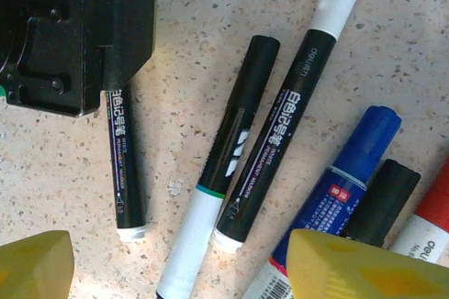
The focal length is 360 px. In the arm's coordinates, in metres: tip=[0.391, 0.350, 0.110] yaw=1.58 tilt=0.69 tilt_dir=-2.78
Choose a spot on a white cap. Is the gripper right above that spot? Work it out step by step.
White cap: pixel (335, 1)
Going straight down, the gripper lands at: (226, 216)
Error right in the picture ~ 0.055 m
Error up in the picture ~ 0.099 m
Picture right, in the arm's axes = (cos(yaw), sin(yaw)) = (cos(1.58), sin(1.58)) = (-0.009, 1.000)
Picture up, in the arm's axes = (-sin(yaw), cos(yaw)) = (-1.000, -0.009)
Move = error right * picture right + error up * picture up = 0.055 * (-0.009, 1.000) + 0.099 * (-1.000, -0.009) = (-0.099, 0.054) m
New position = tip + move = (0.391, 0.350) + (-0.099, 0.054) = (0.292, 0.404) m
Distance to move = sqrt((-0.099)**2 + 0.054**2) = 0.113 m
Lined up (within 0.02 m)? 0.113 >= 0.02, so no
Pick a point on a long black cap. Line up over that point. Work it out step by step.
Long black cap: pixel (241, 111)
Going straight down, the gripper lands at: (226, 216)
Error right in the picture ~ 0.009 m
Error up in the picture ~ 0.050 m
Picture right, in the arm's axes = (cos(yaw), sin(yaw)) = (cos(1.58), sin(1.58)) = (-0.009, 1.000)
Picture up, in the arm's axes = (-sin(yaw), cos(yaw)) = (-1.000, -0.009)
Move = error right * picture right + error up * picture up = 0.009 * (-0.009, 1.000) + 0.050 * (-1.000, -0.009) = (-0.050, 0.009) m
New position = tip + move = (0.391, 0.350) + (-0.050, 0.009) = (0.341, 0.359) m
Distance to move = sqrt((-0.050)**2 + 0.009**2) = 0.051 m
Lined up to begin with (within 0.02 m)? 0.051 >= 0.02, so no
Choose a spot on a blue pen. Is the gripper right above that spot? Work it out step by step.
Blue pen: pixel (338, 193)
Going straight down, the gripper lands at: (226, 216)
Error right in the picture ~ 0.049 m
Error up in the picture ~ 0.011 m
Picture right, in the arm's axes = (cos(yaw), sin(yaw)) = (cos(1.58), sin(1.58)) = (-0.009, 1.000)
Picture up, in the arm's axes = (-sin(yaw), cos(yaw)) = (-1.000, -0.009)
Move = error right * picture right + error up * picture up = 0.049 * (-0.009, 1.000) + 0.011 * (-1.000, -0.009) = (-0.011, 0.049) m
New position = tip + move = (0.391, 0.350) + (-0.011, 0.049) = (0.380, 0.399) m
Distance to move = sqrt((-0.011)**2 + 0.049**2) = 0.050 m
Lined up (within 0.02 m)? 0.050 >= 0.02, so no
